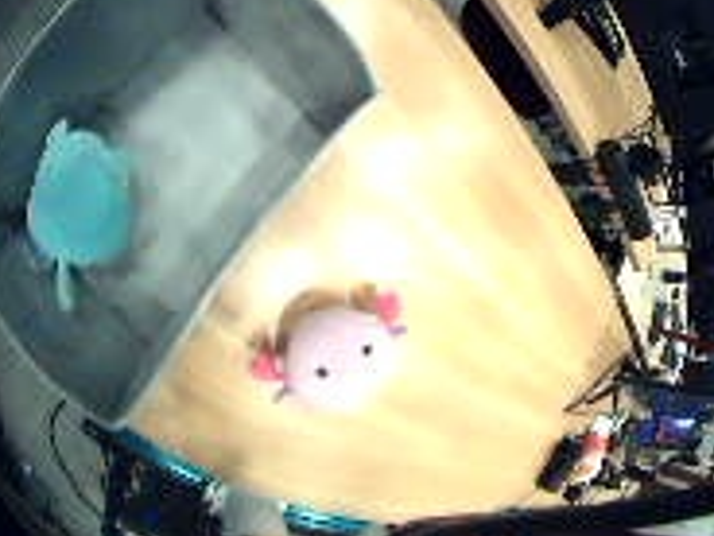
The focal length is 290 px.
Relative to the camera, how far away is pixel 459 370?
0.48 m

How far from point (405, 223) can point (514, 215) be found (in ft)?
0.71

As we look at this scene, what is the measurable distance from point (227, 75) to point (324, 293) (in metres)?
0.28

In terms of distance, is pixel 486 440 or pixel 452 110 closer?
pixel 452 110

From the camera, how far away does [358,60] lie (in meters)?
0.18

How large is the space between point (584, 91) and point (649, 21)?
11.42 inches

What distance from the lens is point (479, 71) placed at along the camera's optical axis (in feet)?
1.24

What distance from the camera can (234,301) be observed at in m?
0.35

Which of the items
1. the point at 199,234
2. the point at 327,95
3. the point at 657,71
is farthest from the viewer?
the point at 657,71

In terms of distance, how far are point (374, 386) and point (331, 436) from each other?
169 millimetres

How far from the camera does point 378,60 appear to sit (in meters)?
0.33

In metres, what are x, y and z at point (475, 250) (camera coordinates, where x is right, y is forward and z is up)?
(0.185, 0.441, 0.021)

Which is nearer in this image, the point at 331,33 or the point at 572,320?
the point at 331,33

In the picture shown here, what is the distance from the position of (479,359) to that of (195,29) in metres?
0.63

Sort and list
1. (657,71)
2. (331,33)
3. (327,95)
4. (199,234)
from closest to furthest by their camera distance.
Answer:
1. (331,33)
2. (327,95)
3. (199,234)
4. (657,71)

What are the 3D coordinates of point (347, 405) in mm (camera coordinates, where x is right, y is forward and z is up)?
(-16, 321, -150)

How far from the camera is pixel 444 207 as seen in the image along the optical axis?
407mm

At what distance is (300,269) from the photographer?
0.36 meters

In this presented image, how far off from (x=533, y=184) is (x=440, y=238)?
0.765ft

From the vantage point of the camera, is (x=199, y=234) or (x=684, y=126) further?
(x=684, y=126)

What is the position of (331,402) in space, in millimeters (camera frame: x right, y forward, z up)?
(-31, 310, -140)

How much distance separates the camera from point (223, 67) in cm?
27.1

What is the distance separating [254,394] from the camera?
37.8cm
